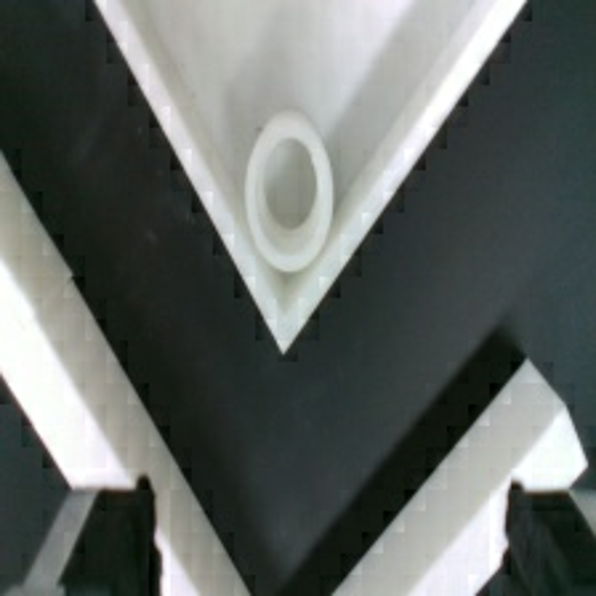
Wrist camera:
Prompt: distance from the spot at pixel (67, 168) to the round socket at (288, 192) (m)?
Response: around 0.093 m

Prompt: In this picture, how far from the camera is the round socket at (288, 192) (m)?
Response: around 0.183 m

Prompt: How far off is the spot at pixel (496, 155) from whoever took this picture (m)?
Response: around 0.185 m

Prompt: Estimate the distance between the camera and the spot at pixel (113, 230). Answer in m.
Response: around 0.183 m

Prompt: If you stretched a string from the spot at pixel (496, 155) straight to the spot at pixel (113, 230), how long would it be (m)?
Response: around 0.168 m

